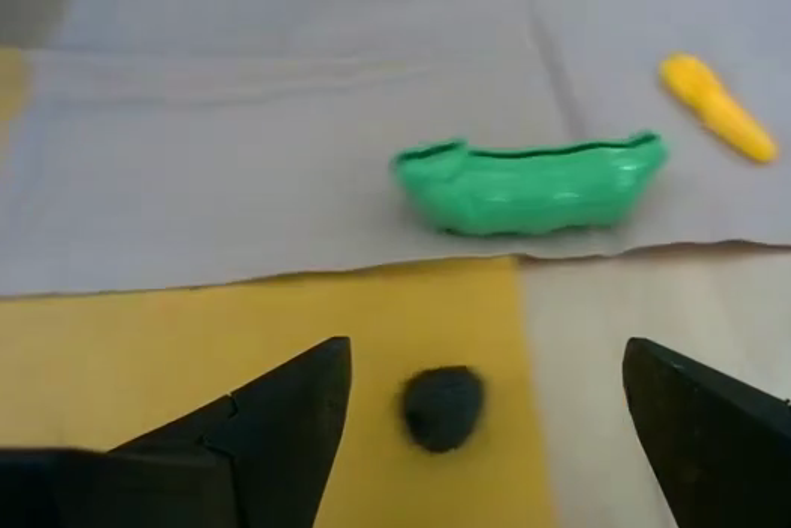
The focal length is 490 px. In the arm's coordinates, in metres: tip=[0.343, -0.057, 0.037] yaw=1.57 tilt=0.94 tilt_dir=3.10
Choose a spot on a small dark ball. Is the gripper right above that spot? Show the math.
Small dark ball: at (442, 406)
Going straight down, the gripper lands at: (465, 404)
Error right in the picture ≈ -0.007 m
Error up in the picture ≈ -0.001 m
Picture right, in the arm's axes = (cos(yaw), sin(yaw)) = (cos(1.57), sin(1.57)) = (0.001, 1.000)
Picture up, in the arm's axes = (-sin(yaw), cos(yaw)) = (-1.000, 0.001)
Move = error right × picture right + error up × picture up = -0.007 × (0.001, 1.000) + (-0.001) × (-1.000, 0.001) = (0.001, -0.007) m
New position = tip + move = (0.343, -0.057) + (0.001, -0.007) = (0.344, -0.064) m
Distance to move = √(0.001² + (-0.007)²) = 0.007 m
Lined up (within 0.02 m)? 0.007 < 0.02, so yes
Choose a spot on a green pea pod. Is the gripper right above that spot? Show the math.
Green pea pod: at (528, 184)
Going straight down, the gripper lands at: (465, 404)
Error right in the picture ≈ 0.021 m
Error up in the picture ≈ 0.070 m
Picture right, in the arm's axes = (cos(yaw), sin(yaw)) = (cos(1.57), sin(1.57)) = (0.001, 1.000)
Picture up, in the arm's axes = (-sin(yaw), cos(yaw)) = (-1.000, 0.001)
Move = error right × picture right + error up × picture up = 0.021 × (0.001, 1.000) + 0.070 × (-1.000, 0.001) = (-0.070, 0.021) m
New position = tip + move = (0.343, -0.057) + (-0.070, 0.021) = (0.273, -0.036) m
Distance to move = √((-0.070)² + 0.021²) = 0.073 m
Lined up (within 0.02 m)? 0.073 ≥ 0.02, so no
